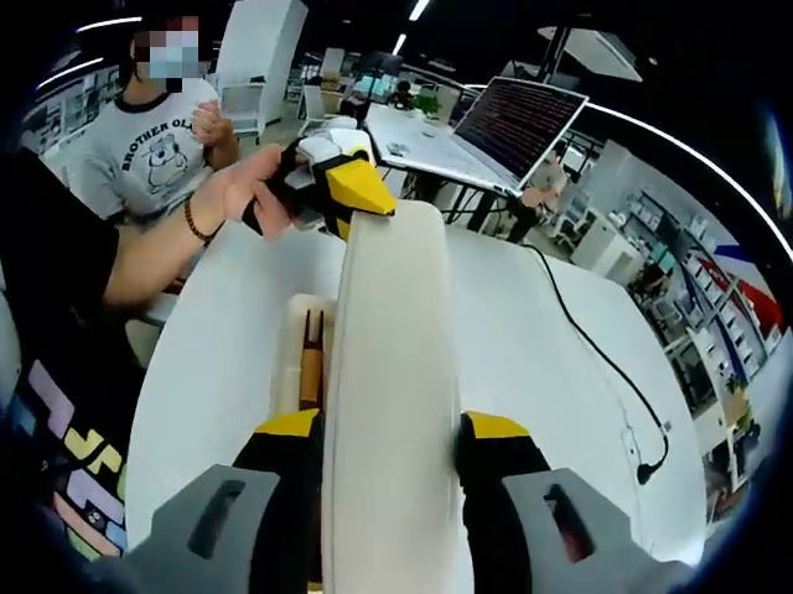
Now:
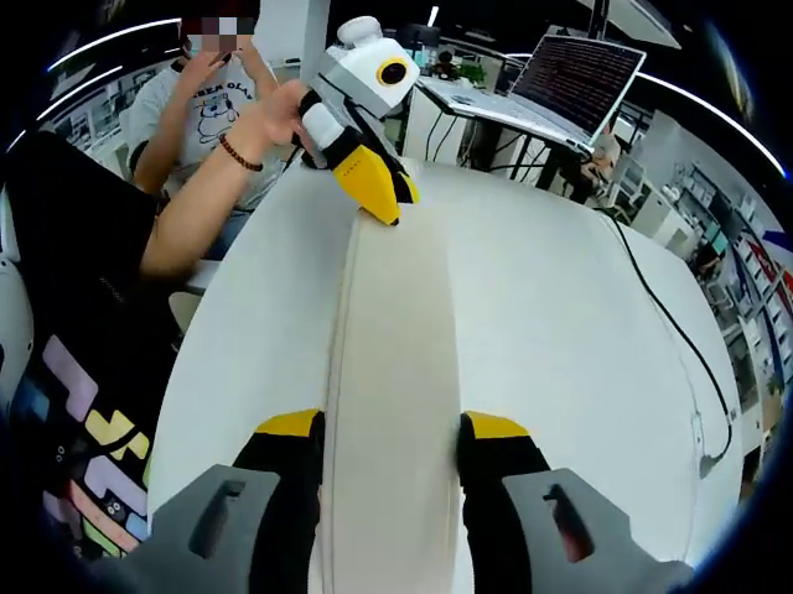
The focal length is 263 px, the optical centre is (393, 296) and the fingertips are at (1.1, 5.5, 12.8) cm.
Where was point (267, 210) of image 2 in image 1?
[221, 249]
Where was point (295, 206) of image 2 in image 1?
[246, 247]
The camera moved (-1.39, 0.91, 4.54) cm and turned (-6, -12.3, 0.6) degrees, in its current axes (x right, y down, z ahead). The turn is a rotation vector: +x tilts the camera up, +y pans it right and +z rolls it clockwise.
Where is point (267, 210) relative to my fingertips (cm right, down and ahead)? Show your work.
Same point in image 1: (221, 249)
Lens distortion: too large to triangulate
Estimated depth ≈ 25.0 cm
Right of the camera ≈ -13.7 cm
Down from the camera ≈ -9.3 cm
From the fingertips = (right, down, depth) - fingertips = (-13.7, -9.3, 25.0) - (1.1, 5.5, 12.8) = (-14.8, -14.8, 12.2) cm
Would closing now pinch that exact spot? no
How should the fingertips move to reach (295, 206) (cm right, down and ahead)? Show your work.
Same point in image 1: (246, 247)
Lens distortion: too large to triangulate
Estimated depth ≈ 26.0 cm
Right of the camera ≈ -10.7 cm
Down from the camera ≈ -9.9 cm
From the fingertips = (right, down, depth) - fingertips = (-10.7, -9.9, 26.0) - (1.1, 5.5, 12.8) = (-11.8, -15.4, 13.2) cm
Would closing now pinch that exact spot? no
